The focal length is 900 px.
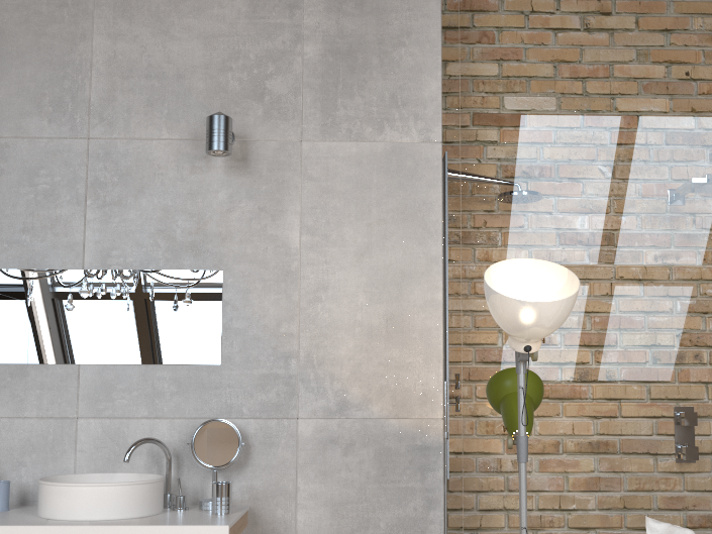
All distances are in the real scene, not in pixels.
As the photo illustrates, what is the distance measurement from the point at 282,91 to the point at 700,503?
224 centimetres

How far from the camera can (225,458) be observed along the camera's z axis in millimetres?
3412

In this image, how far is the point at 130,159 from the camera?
145 inches

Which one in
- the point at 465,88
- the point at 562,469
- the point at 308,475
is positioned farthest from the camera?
the point at 308,475

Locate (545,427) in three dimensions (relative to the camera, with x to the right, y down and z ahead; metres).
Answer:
(0.62, 0.53, 2.91)

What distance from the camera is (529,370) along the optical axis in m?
2.74

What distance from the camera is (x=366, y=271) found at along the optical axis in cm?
362

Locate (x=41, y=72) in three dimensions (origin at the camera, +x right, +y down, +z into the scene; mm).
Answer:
(-1287, -798, 3744)

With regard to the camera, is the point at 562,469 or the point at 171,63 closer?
the point at 562,469

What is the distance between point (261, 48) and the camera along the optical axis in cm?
376

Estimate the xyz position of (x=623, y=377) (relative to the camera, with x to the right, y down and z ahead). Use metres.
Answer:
(0.89, 0.36, 2.93)

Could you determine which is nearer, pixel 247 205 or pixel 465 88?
pixel 465 88

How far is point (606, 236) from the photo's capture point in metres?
3.00

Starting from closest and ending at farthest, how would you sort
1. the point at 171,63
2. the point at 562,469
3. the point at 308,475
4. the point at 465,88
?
the point at 562,469 → the point at 465,88 → the point at 308,475 → the point at 171,63

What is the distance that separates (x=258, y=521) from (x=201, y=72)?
6.02 feet

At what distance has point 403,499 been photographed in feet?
11.4

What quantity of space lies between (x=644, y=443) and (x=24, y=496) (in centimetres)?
234

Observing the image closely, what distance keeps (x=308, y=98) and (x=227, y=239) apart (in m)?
0.67

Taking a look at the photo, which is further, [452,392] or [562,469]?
[452,392]

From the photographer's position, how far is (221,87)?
12.3 ft

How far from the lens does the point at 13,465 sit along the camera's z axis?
3.51 meters

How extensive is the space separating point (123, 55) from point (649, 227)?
7.27ft

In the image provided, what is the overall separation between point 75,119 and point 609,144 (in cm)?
213
